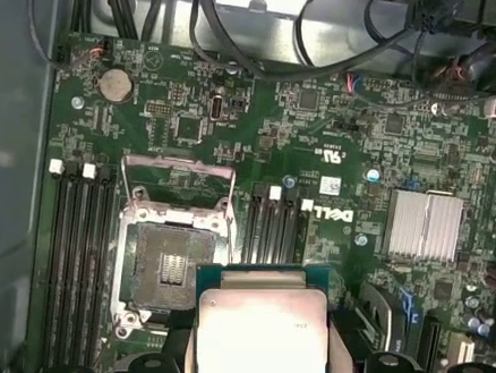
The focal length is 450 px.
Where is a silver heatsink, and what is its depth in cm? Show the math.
Pixel: (426, 223)
Endpoints: (388, 219), (458, 230)
Apparent span = √((458 − 388)² + (230 − 219)²) = 71 px
Actual span ≈ 4.6 cm
Distance from the camera = focal length × actual span ÷ apparent span = 450 × 4.6 ÷ 71 = 29.2 cm
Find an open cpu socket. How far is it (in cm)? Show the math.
Pixel: (169, 266)
Endpoints: (114, 245), (230, 255)
Apparent span = √((230 − 114)² + (255 − 245)²) = 116 px
Actual span ≈ 7.6 cm
Distance from the camera = focal length × actual span ÷ apparent span = 450 × 7.6 ÷ 116 = 29.5 cm
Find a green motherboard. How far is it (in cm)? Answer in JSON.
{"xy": [330, 138], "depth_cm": 29.6}
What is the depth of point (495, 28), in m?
0.224
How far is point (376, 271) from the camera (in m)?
0.303
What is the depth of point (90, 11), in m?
0.300
